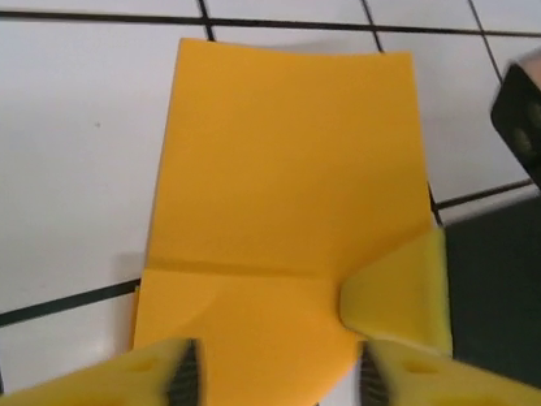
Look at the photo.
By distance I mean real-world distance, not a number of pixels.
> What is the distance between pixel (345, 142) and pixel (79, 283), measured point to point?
about 12.6 cm
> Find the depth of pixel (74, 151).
about 17.3 cm
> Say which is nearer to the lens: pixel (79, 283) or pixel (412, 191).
pixel (79, 283)
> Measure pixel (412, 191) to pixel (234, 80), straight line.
about 9.3 cm
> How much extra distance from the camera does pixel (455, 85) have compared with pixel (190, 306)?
about 11.8 cm
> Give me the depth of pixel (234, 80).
about 21.3 cm
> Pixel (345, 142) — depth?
about 23.0 cm
